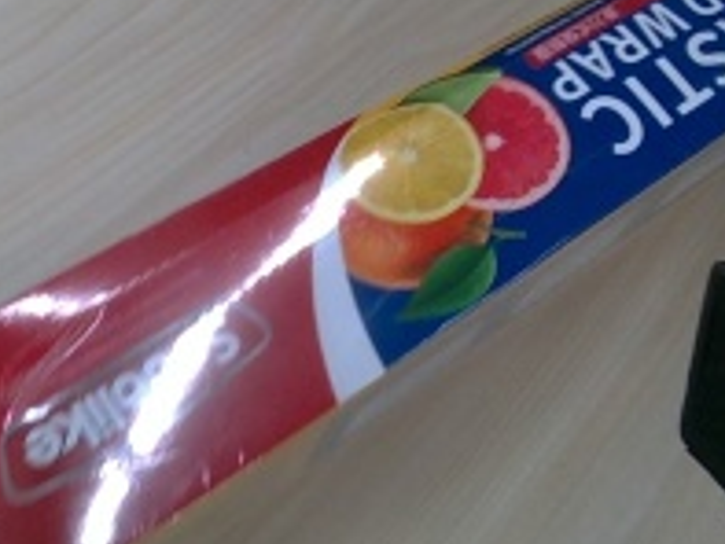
Comparing the spot at (x=5, y=417) with the spot at (x=336, y=259), the nearer to the camera is the spot at (x=5, y=417).
Comparing the spot at (x=586, y=34) with the spot at (x=425, y=60), the nearer to the camera is the spot at (x=586, y=34).
Comparing the spot at (x=325, y=104) with the spot at (x=605, y=34), the nearer to the camera is the spot at (x=605, y=34).
